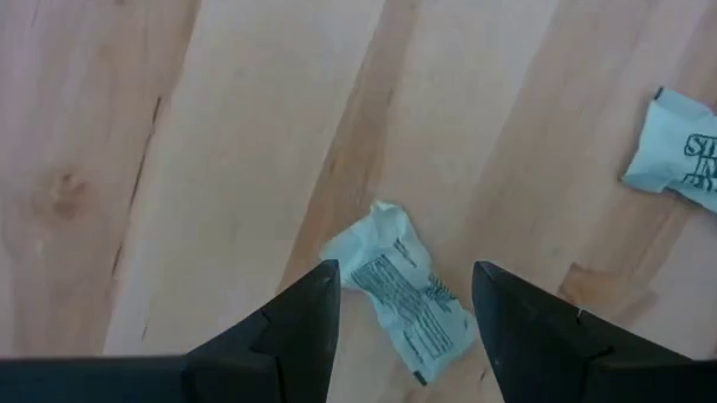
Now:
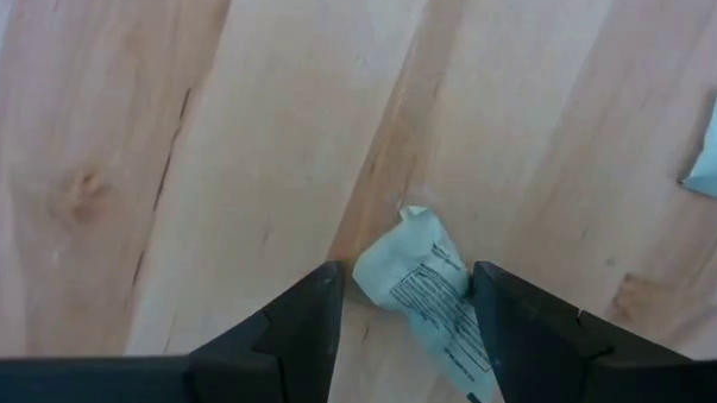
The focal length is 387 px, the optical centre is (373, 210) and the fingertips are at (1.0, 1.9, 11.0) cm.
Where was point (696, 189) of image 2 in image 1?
[633, 186]
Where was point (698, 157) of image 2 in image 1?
[634, 156]
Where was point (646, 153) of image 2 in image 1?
[587, 153]
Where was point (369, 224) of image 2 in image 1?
[331, 217]
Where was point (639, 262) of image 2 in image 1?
[583, 252]
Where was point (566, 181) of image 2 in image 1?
[513, 178]
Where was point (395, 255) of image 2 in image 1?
[359, 246]
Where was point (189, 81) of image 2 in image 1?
[160, 90]
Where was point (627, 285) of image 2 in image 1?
[572, 274]
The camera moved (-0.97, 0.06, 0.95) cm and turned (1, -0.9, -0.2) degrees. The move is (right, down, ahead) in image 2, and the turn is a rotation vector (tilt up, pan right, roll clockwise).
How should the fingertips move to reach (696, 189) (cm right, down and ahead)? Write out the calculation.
Match in image 1: (633, 186)
Lens distortion: small
Corrected for the turn = (633, 186) rotated by (-1, 0.9, 0.2) degrees = (642, 193)
Disparity in x = 642 − 696 = -54 px
Pixels from centre = 642 − 373 = 269 px
Depth = (focal length × move right − pixels from centre × move ahead) / disparity = (387 × (-0.97) − 269 × 0.95) / (-54) = (-375.39 − 255.55) / (-54) = -630.94 / (-54) = 11.7 cm
Right of the camera = (x − centre x) × depth / focal length = (696 − 373) × 11.7 / 387 = 9.8 cm
Down from the camera = (y − centre y) × depth / focal length = (189 − 210) × 11.7 / 387 = -0.6 cm
Offset = (right, down, depth) − fingertips = (9.8, -0.6, 11.7) − (1.0, 1.9, 11.0) = (8.8, -2.5, 0.7) cm
Between the fingers? no
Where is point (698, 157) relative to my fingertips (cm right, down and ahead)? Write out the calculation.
Match in image 1: (634, 156)
Lens distortion: small
Corrected for the turn = (634, 156) rotated by (-1, 0.9, 0.2) degrees = (643, 163)
Disparity in x = 643 − 698 = -55 px
Pixels from centre = 643 − 373 = 270 px
Depth = (focal length × move right − pixels from centre × move ahead) / disparity = (387 × (-0.97) − 270 × 0.95) / (-55) = (-375.39 − 256.5) / (-55) = -631.89 / (-55) = 11.5 cm
Right of the camera = (x − centre x) × depth / focal length = (698 − 373) × 11.5 / 387 = 9.7 cm
Down from the camera = (y − centre y) × depth / focal length = (157 − 210) × 11.5 / 387 = -1.6 cm
Offset = (right, down, depth) − fingertips = (9.7, -1.6, 11.5) − (1.0, 1.9, 11.0) = (8.7, -3.5, 0.5) cm
Between the fingers? no
